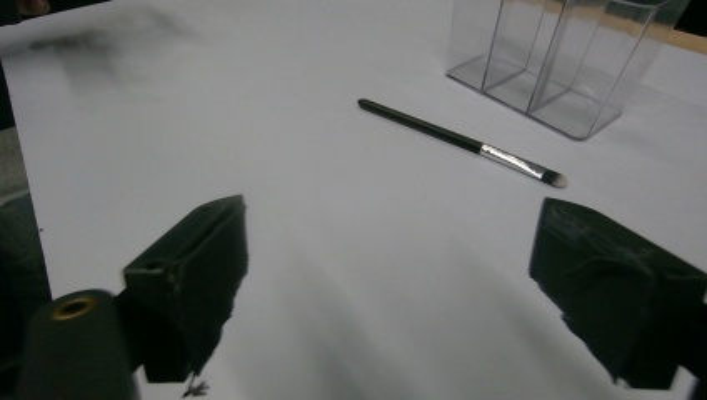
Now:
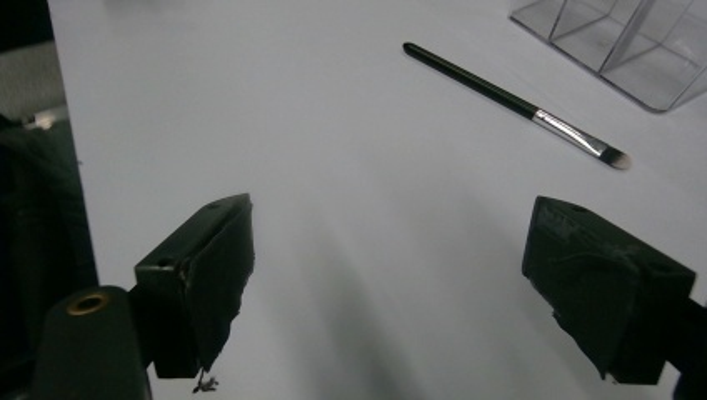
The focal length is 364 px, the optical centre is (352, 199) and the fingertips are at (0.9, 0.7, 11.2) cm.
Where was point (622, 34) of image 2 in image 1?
[538, 82]
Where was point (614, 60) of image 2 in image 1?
[536, 102]
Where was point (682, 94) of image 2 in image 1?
[594, 124]
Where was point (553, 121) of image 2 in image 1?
[497, 153]
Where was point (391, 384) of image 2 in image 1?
out of view
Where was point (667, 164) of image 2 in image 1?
[597, 180]
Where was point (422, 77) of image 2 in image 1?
[378, 126]
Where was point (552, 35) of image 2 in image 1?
[484, 87]
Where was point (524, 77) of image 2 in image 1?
[466, 120]
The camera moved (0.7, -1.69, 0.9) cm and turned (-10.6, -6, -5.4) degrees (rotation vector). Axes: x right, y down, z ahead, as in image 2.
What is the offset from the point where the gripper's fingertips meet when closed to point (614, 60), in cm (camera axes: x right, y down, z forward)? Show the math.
Match in image 1: (536, 102)
Lens distortion: small
Corrected for the turn = (536, 102) rotated by (10.6, 6, 5.4) degrees = (615, 39)
Shift in y = 39 - 60 = -21 px
Pixels from centre = 39 - 199 = -160 px
Depth = (focal length × move down - pixels from centre × move ahead) / shift = (364 × (-1.69) - (-160) × 0.9) / (-21) = (-615.16 - (-144)) / (-21) = -471.16 / (-21) = 22.4 cm
Right of the camera ≈ 16.3 cm
Down from the camera ≈ -8.7 cm
Offset = (right, down, depth) - fingertips = (16.3, -8.7, 22.4) - (0.9, 0.7, 11.2) = (15.4, -9.4, 11.2) cm
Would closing now pinch that exact spot? no
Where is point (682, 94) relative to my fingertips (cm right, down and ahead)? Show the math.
Match in image 1: (594, 124)
Lens distortion: small
Corrected for the turn = (594, 124) rotated by (10.6, 6, 5.4) degrees = (680, 69)
Shift in y = 69 - 94 = -25 px
Pixels from centre = 69 - 199 = -130 px
Depth = (focal length × move down - pixels from centre × move ahead) / shift = (364 × (-1.69) - (-130) × 0.9) / (-25) = (-615.16 - (-117)) / (-25) = -498.16 / (-25) = 19.9 cm
Right of the camera ≈ 18.2 cm
Down from the camera ≈ -5.8 cm
Offset = (right, down, depth) - fingertips = (18.2, -5.8, 19.9) - (0.9, 0.7, 11.2) = (17.3, -6.5, 8.7) cm
Would closing now pinch that exact spot? no
